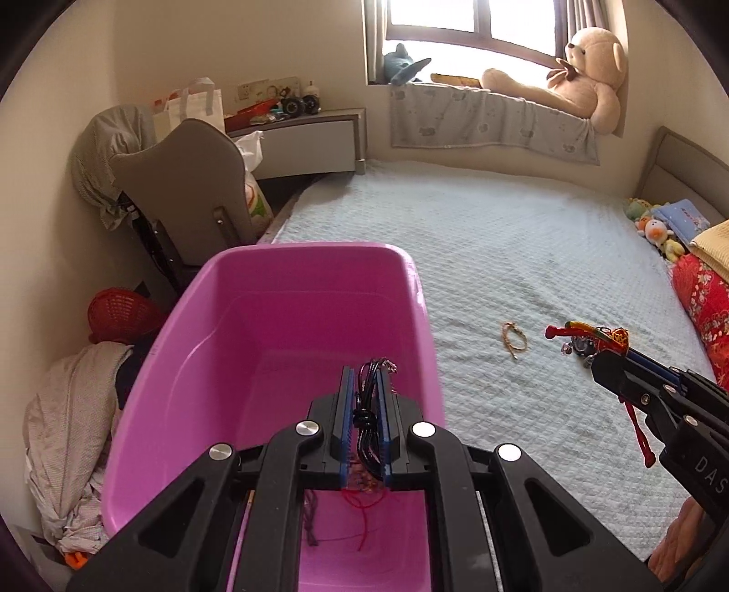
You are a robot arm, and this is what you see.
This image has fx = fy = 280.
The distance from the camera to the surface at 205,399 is 27.2 centimeters.
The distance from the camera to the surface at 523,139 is 103.2 centimeters.
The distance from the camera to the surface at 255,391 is 38.0 centimeters.
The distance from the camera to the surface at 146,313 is 69.6 centimeters.
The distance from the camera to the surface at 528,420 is 33.2 centimeters.
